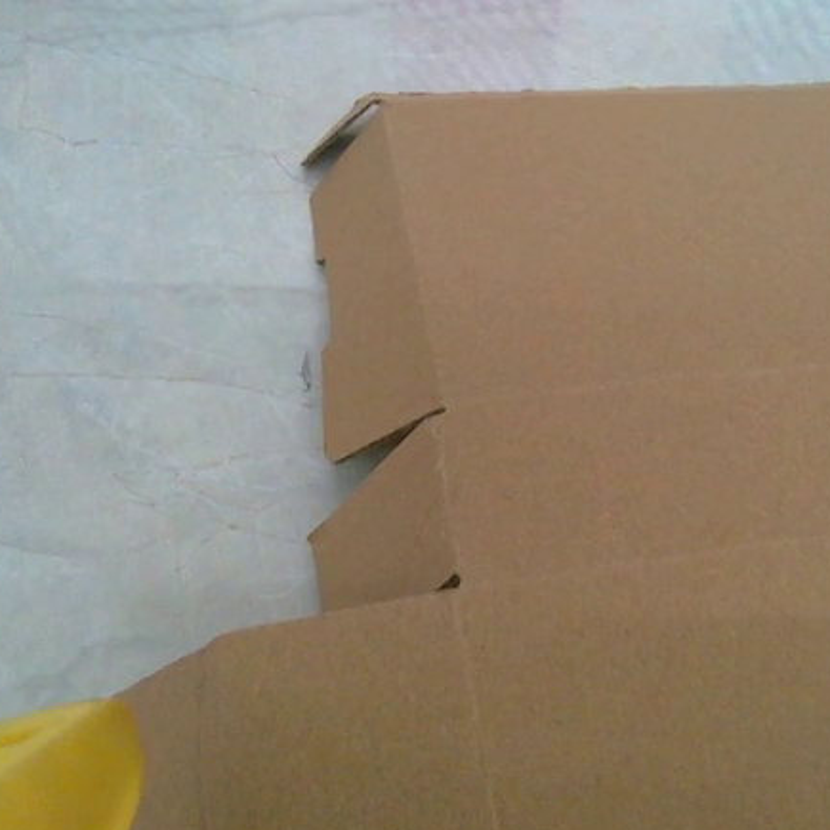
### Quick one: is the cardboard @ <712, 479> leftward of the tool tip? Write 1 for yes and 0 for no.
0

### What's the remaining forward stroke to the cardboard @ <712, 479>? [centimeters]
Looks like 6.3 centimeters.

